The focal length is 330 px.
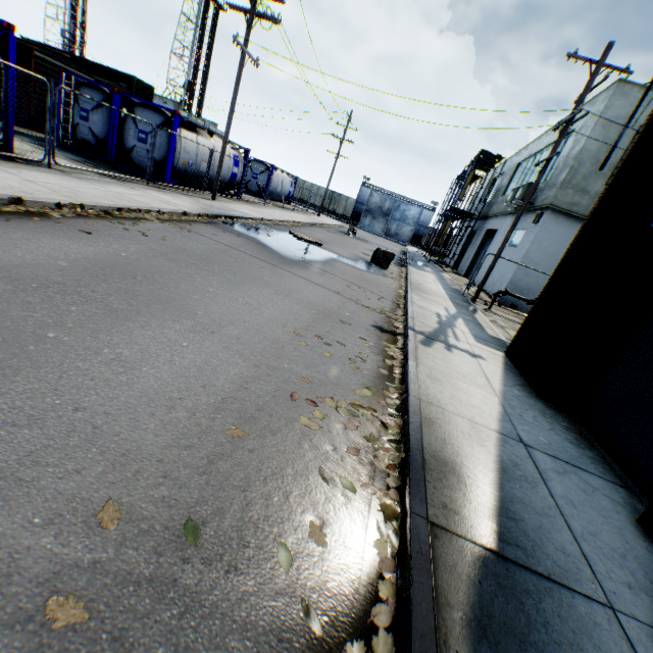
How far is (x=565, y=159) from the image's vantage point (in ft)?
49.4

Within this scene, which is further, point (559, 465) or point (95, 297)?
point (95, 297)

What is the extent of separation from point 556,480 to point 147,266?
6513 millimetres

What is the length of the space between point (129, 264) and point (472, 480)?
18.9 feet

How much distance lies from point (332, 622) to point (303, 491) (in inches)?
32.8

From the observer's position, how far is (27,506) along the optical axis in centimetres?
180

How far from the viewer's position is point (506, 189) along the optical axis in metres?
24.3

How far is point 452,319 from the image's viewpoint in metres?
9.38

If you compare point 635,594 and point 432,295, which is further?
point 432,295

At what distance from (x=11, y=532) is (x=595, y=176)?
1975 centimetres

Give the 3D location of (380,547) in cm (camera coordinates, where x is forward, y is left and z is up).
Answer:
(228, -37, -154)

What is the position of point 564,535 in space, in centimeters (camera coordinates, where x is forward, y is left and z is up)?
(277, -202, -177)

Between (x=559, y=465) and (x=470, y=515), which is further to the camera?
(x=559, y=465)

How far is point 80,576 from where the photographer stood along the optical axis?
160cm

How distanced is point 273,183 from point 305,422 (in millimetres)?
30375

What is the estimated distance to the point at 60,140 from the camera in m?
15.4

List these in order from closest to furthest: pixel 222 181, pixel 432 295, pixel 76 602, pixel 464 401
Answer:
pixel 76 602 → pixel 464 401 → pixel 432 295 → pixel 222 181

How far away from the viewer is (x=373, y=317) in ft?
24.7

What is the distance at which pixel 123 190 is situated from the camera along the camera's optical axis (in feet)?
33.5

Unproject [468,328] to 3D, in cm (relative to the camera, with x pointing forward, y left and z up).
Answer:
(912, -397, -4)

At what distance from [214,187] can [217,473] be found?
51.6 feet

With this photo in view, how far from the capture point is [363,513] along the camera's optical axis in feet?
8.25

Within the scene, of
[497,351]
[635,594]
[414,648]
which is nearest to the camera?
[414,648]
